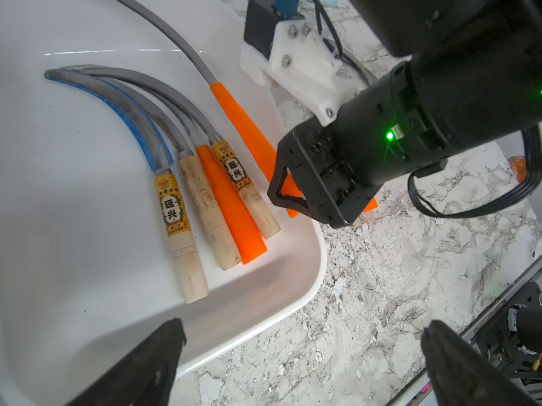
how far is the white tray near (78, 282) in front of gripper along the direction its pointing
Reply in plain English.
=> Counting only the direction the gripper points, the white tray near (78, 282) is ahead of the jaw tips by 10.5 centimetres.
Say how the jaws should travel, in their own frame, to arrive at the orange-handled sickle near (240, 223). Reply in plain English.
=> The TCP reaches the orange-handled sickle near (240, 223) after a tool-frame translation of 6.5 centimetres left, 6.9 centimetres down and 17.2 centimetres forward.
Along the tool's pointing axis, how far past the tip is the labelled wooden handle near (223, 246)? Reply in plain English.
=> The forward offset of the labelled wooden handle near (223, 246) from the gripper's fingertips along the gripper's axis is 14.8 centimetres.
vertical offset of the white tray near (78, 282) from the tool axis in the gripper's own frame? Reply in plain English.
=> The up/down offset of the white tray near (78, 282) from the tool axis, in the gripper frame, is 8.6 centimetres down.
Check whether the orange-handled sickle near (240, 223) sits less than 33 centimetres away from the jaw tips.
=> yes
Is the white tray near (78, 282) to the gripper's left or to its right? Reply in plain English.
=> Relative to my fingers, the white tray near (78, 282) is on my left.
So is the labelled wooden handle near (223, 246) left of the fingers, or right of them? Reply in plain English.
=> With respect to the fingers, the labelled wooden handle near (223, 246) is located on the left.
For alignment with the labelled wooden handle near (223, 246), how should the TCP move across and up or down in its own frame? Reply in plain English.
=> Aligning the claw with the labelled wooden handle near (223, 246) in gripper coordinates takes 8.0 centimetres left and 8.0 centimetres down.
